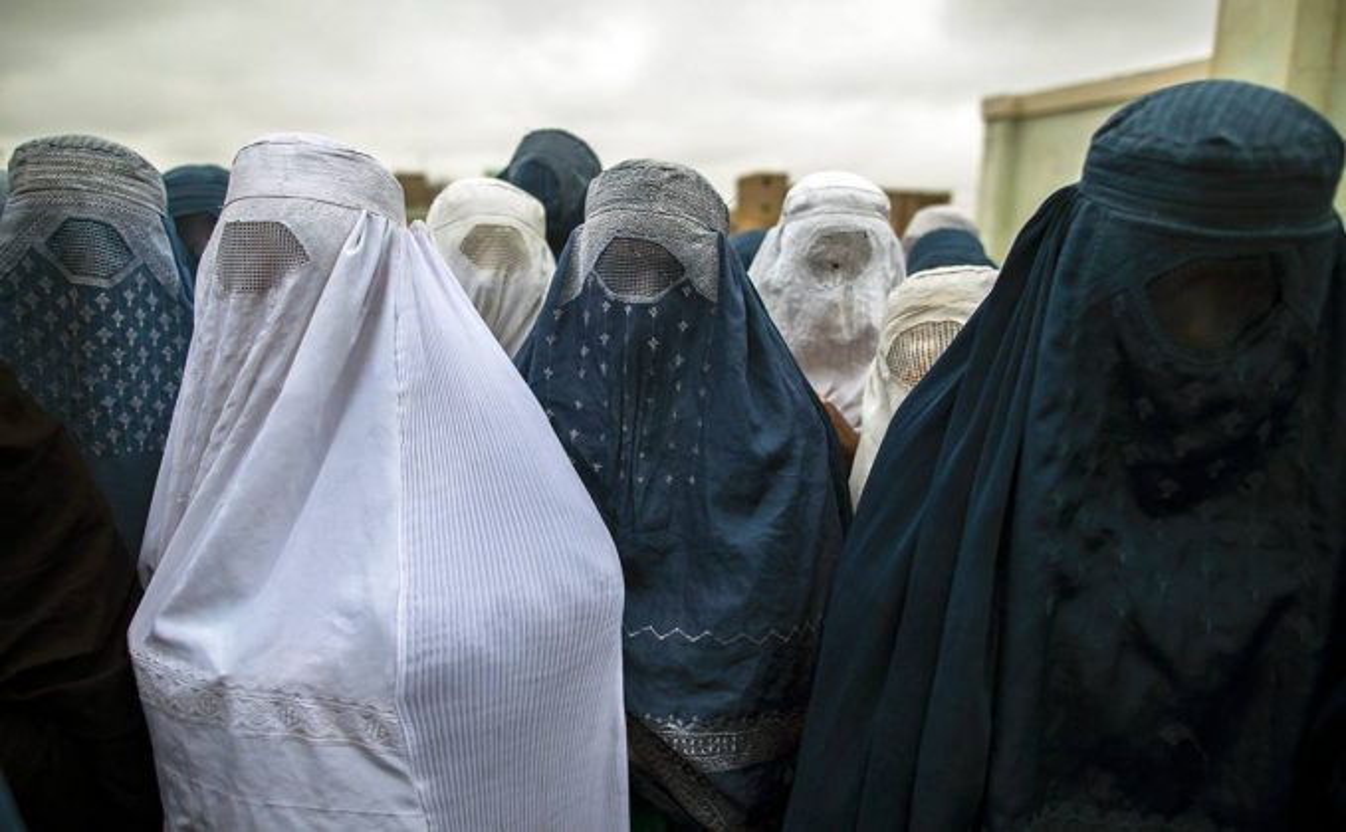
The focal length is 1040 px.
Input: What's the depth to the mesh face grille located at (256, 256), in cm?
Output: The depth is 114 cm.
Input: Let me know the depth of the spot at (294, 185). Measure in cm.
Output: It's roughly 114 cm from the lens.
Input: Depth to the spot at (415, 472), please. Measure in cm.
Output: Looks like 108 cm.
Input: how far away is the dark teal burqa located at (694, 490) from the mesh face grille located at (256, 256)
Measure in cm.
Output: Best guess: 56 cm.
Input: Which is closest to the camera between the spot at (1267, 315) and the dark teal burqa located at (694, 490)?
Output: The spot at (1267, 315) is closer.
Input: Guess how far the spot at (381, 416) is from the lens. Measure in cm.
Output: 109 cm.
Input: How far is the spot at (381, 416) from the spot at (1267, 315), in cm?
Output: Best guess: 86 cm.
